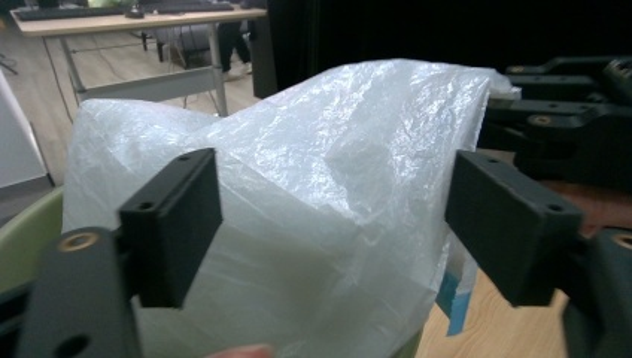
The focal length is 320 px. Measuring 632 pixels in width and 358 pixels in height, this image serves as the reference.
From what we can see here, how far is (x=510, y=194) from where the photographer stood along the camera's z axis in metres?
0.083

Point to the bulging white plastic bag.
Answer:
(328, 194)

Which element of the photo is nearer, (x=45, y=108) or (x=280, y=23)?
(x=280, y=23)

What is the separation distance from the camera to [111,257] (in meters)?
0.061

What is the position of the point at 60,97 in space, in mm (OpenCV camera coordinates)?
(-2000, -634, 2518)

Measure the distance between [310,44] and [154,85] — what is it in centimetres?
90.7

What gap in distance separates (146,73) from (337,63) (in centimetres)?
232.3

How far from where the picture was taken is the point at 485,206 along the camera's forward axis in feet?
0.310

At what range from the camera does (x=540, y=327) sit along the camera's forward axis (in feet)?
1.109

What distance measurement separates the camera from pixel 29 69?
309.5 cm

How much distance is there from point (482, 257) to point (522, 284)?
0.057 ft

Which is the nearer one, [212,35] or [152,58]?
[212,35]

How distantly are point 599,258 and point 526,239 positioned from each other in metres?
0.014

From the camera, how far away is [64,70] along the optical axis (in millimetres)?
3050

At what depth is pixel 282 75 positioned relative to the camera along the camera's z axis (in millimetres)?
1804

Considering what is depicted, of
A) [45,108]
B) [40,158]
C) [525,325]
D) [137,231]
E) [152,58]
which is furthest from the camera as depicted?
[152,58]

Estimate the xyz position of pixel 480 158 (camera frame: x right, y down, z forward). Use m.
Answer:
(0.054, -0.006, 0.105)

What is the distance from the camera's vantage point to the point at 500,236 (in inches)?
3.42
